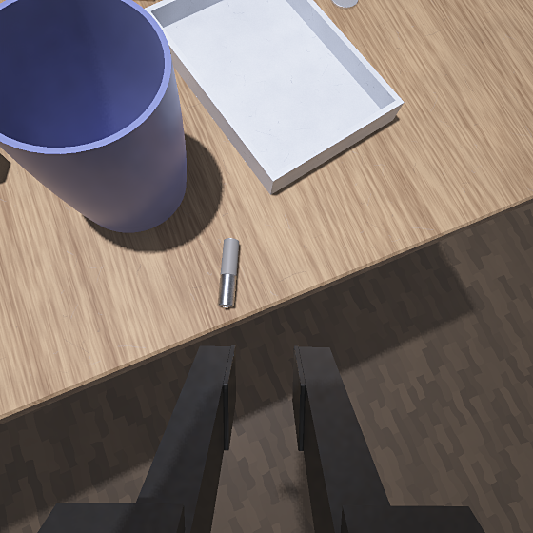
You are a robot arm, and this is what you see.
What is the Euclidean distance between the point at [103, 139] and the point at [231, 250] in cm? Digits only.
11
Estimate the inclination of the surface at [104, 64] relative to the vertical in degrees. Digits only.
3
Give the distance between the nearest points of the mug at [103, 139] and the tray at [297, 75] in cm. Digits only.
4
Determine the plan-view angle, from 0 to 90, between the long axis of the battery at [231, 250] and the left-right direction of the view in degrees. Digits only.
87
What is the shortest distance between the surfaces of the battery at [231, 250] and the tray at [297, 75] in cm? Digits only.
4
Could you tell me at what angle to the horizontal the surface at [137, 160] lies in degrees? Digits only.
89
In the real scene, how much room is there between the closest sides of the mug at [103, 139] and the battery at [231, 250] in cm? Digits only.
4
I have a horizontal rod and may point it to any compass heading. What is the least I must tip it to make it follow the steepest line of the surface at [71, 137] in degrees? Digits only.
84
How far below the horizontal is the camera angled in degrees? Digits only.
74
